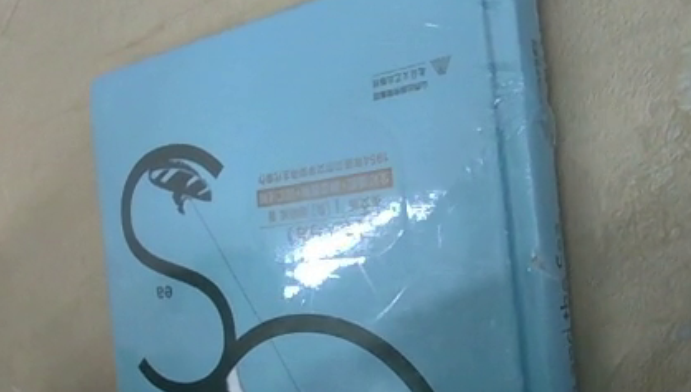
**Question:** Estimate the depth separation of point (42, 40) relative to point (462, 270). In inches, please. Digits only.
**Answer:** 5.1

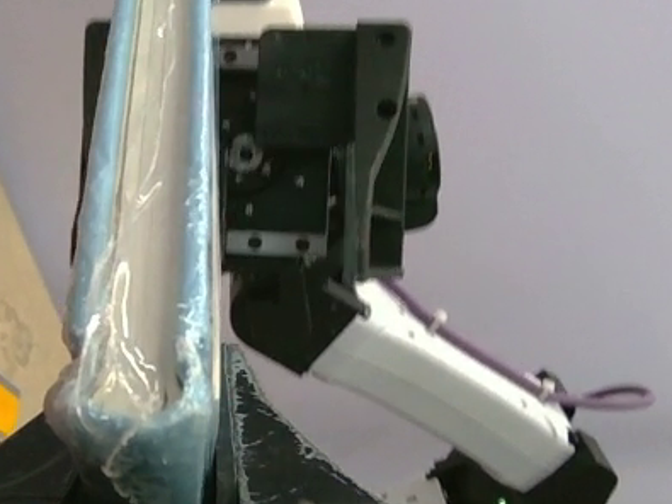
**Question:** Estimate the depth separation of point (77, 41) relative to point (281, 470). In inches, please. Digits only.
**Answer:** 29.9

